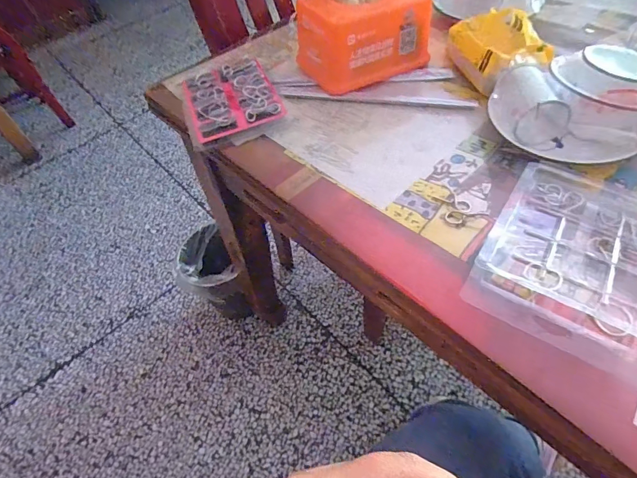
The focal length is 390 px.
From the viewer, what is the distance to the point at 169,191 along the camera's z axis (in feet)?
4.89

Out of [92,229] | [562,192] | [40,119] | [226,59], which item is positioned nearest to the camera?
[562,192]

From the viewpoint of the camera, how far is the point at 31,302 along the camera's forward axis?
1.19 m

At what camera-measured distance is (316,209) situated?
393 millimetres

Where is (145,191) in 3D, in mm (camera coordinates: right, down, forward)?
(-673, -183, 1498)

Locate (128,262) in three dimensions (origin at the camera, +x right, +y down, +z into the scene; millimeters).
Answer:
(-629, 79, 1276)

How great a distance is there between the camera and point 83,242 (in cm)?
135.5

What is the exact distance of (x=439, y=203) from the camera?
1.264 ft

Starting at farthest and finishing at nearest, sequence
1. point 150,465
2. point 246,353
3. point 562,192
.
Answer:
point 246,353, point 150,465, point 562,192

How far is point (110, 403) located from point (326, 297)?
640mm

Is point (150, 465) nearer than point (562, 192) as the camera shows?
No

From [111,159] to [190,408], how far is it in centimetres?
117.5

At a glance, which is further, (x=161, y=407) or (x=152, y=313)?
(x=152, y=313)

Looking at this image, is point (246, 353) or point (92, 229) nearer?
point (246, 353)

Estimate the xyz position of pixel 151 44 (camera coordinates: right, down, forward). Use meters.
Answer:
(-0.977, -1.137, 2.256)

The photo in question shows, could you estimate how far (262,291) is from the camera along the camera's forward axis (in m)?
1.14

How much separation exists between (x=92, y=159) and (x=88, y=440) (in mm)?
1177

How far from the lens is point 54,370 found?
3.478ft

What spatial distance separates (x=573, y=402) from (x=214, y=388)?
0.91 metres

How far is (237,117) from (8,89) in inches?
78.47

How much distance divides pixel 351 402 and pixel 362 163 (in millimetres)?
738

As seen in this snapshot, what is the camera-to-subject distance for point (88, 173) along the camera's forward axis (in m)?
1.59

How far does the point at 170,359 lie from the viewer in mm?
1074
